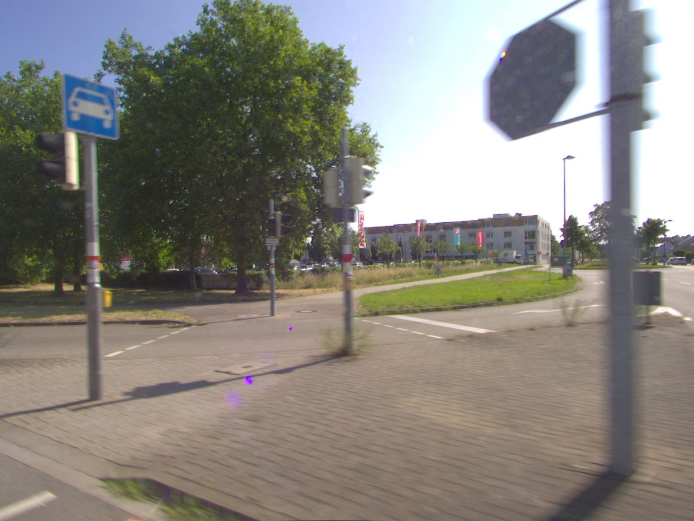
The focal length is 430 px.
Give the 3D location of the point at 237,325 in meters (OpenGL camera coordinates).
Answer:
(-3.06, -1.74, -11.66)

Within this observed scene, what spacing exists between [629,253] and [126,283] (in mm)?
49428

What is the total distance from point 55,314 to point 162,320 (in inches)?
152

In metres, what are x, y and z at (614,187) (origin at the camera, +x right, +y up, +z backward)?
(1.79, 0.47, -2.95)

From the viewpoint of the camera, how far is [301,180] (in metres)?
22.4

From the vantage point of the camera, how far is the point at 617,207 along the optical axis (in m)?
2.92

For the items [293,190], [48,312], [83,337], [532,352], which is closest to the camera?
[532,352]

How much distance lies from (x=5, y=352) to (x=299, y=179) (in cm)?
1684

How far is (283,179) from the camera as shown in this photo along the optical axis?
21.8 meters

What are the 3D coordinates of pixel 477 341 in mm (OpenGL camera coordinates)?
(2498, -1499, -8282)

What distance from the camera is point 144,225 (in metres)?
25.4

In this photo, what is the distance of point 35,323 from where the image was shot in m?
11.7

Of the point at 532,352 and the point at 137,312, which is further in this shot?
the point at 137,312

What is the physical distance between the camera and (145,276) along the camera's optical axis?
3966 cm

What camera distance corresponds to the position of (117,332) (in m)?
10.3

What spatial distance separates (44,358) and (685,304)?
19.2 meters

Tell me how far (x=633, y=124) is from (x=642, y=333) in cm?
132

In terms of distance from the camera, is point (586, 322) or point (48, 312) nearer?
point (586, 322)

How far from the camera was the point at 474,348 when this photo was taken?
24.7 ft

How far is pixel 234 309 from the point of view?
15424 millimetres

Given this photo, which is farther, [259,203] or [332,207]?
[259,203]

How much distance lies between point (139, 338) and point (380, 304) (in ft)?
28.6

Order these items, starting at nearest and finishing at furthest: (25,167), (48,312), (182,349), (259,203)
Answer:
(182,349), (48,312), (259,203), (25,167)
